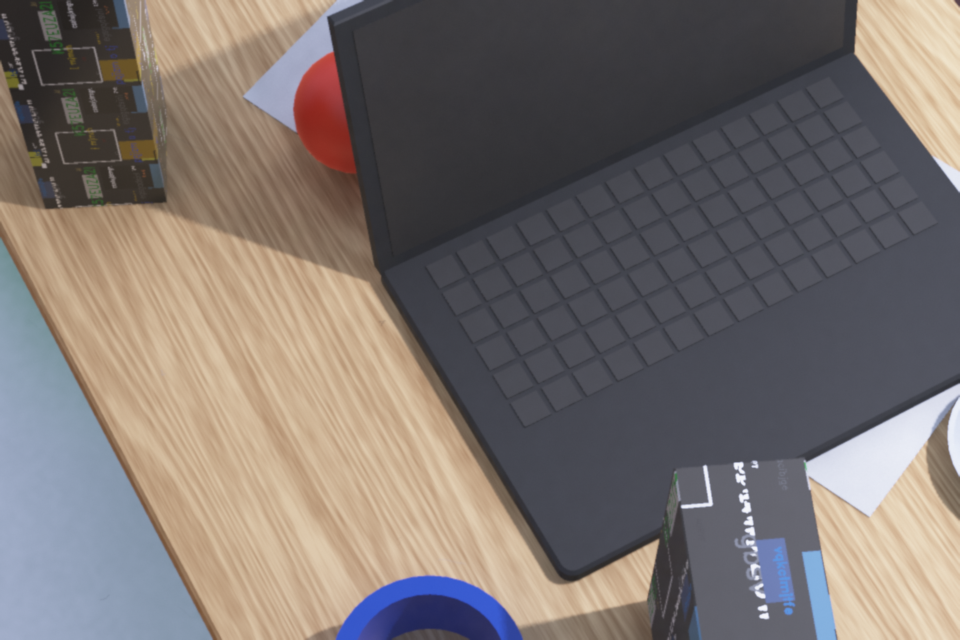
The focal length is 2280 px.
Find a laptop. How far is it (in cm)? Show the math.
Location: (648, 239)
Edges: (405, 322), (874, 80)
Apparent span = √((874 − 405)² + (322 − 80)²) = 528 px
True span ≈ 31.0 cm
Distance from the camera = focal length × true span / apparent span = 2280 × 31.0 / 528 = 133.9 cm
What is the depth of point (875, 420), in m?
1.211
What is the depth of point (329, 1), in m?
1.349
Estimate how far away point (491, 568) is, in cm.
118.0
